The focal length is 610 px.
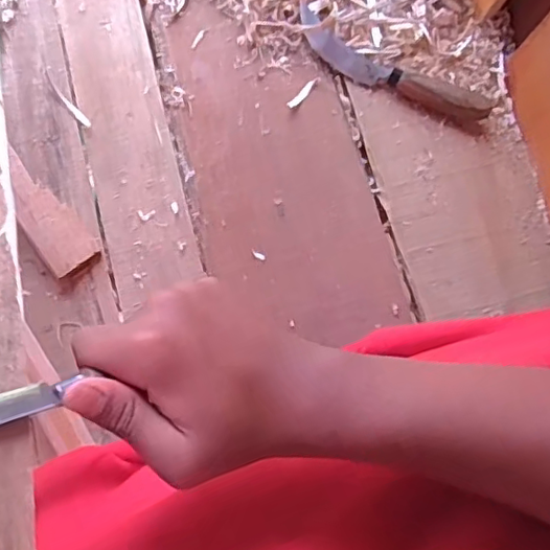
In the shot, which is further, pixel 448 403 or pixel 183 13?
pixel 183 13

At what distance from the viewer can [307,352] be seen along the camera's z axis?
30.7 centimetres

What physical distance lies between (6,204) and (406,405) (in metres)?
0.223

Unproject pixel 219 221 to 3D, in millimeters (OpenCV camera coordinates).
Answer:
(-55, -51, 578)

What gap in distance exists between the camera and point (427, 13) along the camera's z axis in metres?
0.638

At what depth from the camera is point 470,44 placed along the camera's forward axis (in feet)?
2.100

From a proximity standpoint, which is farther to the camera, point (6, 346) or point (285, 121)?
point (285, 121)

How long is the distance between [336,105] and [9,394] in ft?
1.534

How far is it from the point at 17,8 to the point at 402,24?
0.390 metres

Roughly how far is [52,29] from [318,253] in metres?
0.353

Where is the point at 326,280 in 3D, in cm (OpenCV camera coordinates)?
(4.6, 0.6, 57.8)

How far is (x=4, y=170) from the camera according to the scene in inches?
12.18

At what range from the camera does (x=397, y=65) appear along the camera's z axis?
63.2 centimetres

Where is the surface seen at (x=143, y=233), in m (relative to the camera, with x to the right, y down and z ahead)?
(-0.124, -0.039, 0.564)

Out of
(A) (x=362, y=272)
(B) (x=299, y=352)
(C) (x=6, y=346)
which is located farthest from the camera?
(A) (x=362, y=272)

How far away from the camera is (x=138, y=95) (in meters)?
0.596

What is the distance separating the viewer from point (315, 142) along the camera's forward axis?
615 mm

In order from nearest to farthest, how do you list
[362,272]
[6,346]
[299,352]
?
[6,346], [299,352], [362,272]

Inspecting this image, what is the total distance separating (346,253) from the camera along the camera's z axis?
58.7 centimetres

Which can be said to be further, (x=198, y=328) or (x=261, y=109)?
(x=261, y=109)

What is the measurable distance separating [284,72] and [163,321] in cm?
42.7

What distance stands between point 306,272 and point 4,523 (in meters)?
0.388

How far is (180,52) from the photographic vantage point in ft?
2.045
